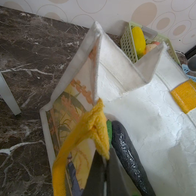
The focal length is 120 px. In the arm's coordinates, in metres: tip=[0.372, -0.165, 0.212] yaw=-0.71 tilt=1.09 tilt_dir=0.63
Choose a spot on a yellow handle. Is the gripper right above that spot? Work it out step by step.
Yellow handle: pixel (93, 128)
Going straight down, the gripper lands at: (61, 166)
Error right in the picture: about -0.017 m (measured parallel to the ground, though from here the point appears right of the landing spot)
Error up in the picture: about 0.013 m
Picture right, in the arm's axes = (cos(yaw), sin(yaw)) = (cos(-0.71), sin(-0.71)) = (0.758, -0.652)
Picture up, in the arm's axes = (-sin(yaw), cos(yaw)) = (0.652, 0.758)
Move = error right * picture right + error up * picture up = -0.017 * (0.758, -0.652) + 0.013 * (0.652, 0.758) = (-0.004, 0.021) m
Goal = tip + move = (0.372, -0.165) + (-0.004, 0.021) = (0.368, -0.144) m
Length of the move = sqrt((-0.004)^2 + 0.021^2) = 0.021 m
Lined up (within 0.02 m)? 0.021 >= 0.02, so no
